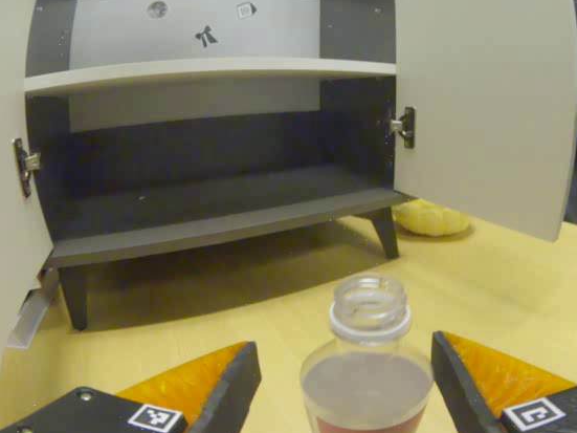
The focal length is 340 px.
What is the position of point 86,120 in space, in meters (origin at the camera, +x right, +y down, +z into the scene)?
(-0.389, -0.187, 0.525)

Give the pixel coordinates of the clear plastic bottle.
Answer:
[368,391]

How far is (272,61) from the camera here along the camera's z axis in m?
0.345

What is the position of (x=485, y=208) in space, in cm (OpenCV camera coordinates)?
(22.5, -0.5, 33.7)

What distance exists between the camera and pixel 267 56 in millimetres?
599

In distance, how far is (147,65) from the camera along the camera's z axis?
0.293 meters

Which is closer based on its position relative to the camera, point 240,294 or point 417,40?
point 417,40

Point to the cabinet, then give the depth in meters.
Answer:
[208,99], 0.584 meters

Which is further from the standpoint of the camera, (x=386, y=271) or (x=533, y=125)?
(x=386, y=271)

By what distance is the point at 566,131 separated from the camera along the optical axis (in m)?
0.220

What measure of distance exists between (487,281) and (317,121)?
0.477 m

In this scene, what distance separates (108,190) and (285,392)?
493 mm

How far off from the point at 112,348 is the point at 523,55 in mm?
613

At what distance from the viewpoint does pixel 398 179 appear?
0.467 metres

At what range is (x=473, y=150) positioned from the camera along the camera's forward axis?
0.333 m

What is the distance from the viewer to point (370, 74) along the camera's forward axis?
43.0 centimetres

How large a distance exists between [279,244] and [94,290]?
1.142 ft

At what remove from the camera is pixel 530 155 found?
0.266 meters
